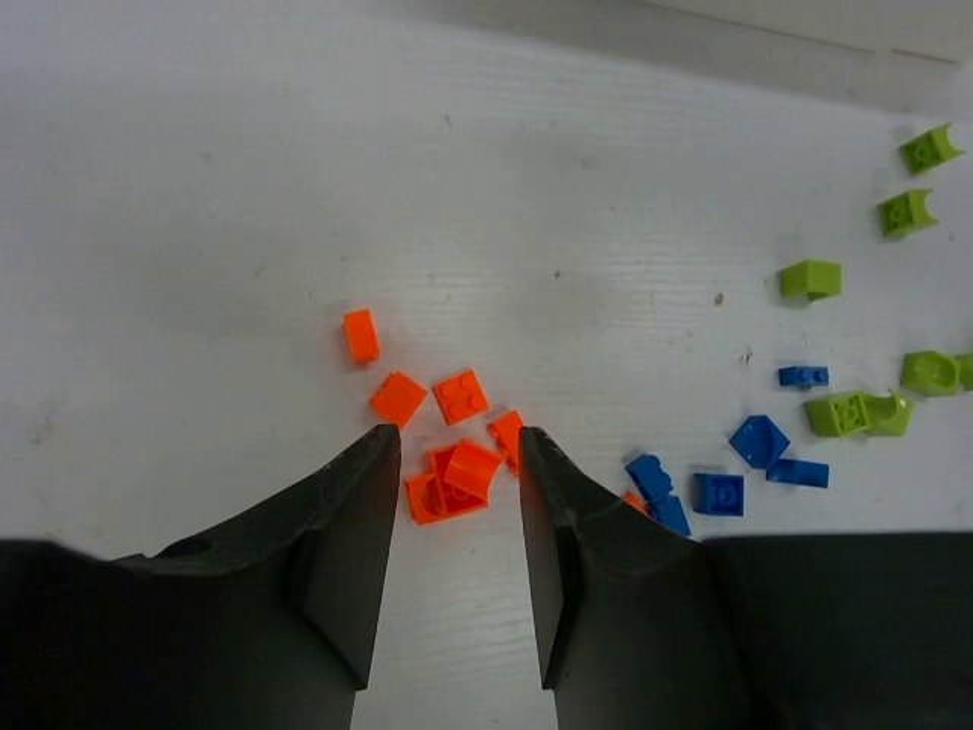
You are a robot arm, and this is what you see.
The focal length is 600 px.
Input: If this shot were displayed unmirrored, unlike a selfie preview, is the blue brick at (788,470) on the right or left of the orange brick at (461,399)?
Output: right
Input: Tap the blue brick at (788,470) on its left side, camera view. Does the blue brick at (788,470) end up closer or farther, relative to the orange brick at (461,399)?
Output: farther
